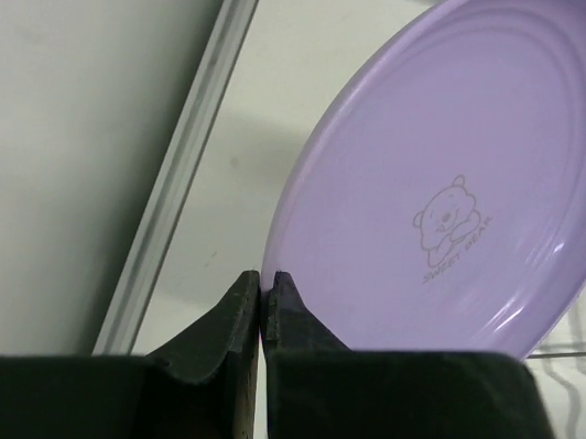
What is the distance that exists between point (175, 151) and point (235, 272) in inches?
6.26

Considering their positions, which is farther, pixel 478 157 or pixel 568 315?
pixel 568 315

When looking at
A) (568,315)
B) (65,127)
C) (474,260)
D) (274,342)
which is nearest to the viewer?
(274,342)

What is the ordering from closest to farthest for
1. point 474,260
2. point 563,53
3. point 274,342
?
1. point 274,342
2. point 563,53
3. point 474,260

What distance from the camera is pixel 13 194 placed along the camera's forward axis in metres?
0.36

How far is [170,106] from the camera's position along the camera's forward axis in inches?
21.00

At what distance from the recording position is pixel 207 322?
9.5 cm

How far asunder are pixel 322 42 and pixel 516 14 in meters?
0.37

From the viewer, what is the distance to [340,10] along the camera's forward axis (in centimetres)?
49.4

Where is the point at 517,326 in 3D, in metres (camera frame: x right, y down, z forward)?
(0.119, 0.057, 0.228)

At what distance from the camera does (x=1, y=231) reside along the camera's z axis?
356mm

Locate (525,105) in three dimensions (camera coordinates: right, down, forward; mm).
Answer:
(91, -45, 171)

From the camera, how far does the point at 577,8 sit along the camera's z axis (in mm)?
149

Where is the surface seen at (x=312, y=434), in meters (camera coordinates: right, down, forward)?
(0.001, 0.016, 0.032)

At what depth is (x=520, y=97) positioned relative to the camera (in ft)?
0.55

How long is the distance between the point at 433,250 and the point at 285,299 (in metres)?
0.10

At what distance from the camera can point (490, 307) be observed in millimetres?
225

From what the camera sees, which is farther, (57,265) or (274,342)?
(57,265)

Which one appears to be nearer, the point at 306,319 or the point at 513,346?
the point at 306,319

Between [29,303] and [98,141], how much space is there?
17.9cm

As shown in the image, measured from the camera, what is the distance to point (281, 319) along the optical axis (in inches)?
3.82

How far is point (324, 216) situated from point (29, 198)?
0.33m

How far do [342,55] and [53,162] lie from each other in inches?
12.54
